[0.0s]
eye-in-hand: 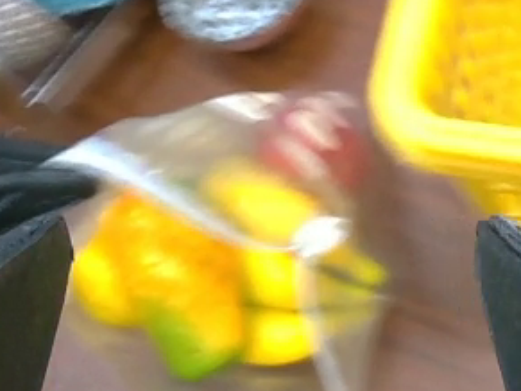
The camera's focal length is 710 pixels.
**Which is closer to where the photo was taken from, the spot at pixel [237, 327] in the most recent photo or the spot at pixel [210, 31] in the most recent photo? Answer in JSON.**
{"answer": "spot at pixel [237, 327] in the most recent photo"}

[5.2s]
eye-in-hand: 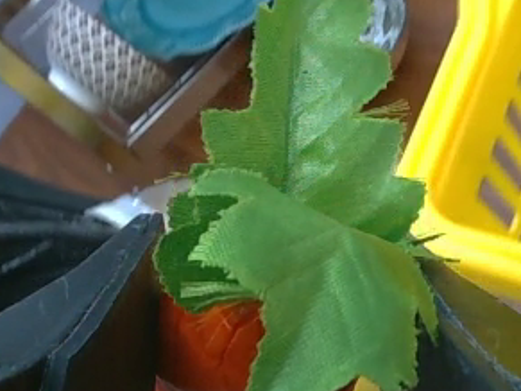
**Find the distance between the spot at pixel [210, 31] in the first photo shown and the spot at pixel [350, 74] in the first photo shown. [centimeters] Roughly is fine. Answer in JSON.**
{"answer_cm": 12}

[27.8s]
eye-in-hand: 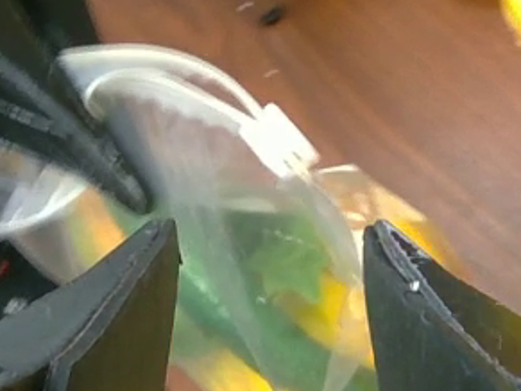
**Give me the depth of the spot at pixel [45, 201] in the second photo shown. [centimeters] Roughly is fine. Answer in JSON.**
{"answer_cm": 27}

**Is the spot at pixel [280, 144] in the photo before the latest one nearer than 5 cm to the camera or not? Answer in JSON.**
{"answer": false}

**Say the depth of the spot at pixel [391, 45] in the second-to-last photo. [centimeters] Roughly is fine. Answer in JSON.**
{"answer_cm": 51}

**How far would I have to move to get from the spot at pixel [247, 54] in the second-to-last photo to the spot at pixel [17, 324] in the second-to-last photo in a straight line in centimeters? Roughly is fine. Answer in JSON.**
{"answer_cm": 50}

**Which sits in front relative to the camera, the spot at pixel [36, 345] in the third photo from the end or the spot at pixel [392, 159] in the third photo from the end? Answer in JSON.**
{"answer": "spot at pixel [36, 345] in the third photo from the end"}

